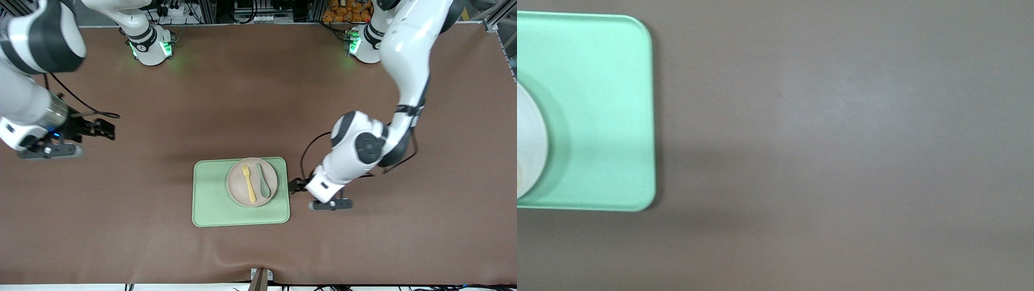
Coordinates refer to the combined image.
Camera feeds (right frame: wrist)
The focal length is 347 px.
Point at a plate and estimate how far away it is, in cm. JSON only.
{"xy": [523, 139], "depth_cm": 48.5}
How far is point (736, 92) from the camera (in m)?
0.482
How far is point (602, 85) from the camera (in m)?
0.476
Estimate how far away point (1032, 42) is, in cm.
46.8
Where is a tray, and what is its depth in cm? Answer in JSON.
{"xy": [599, 112], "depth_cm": 48.3}
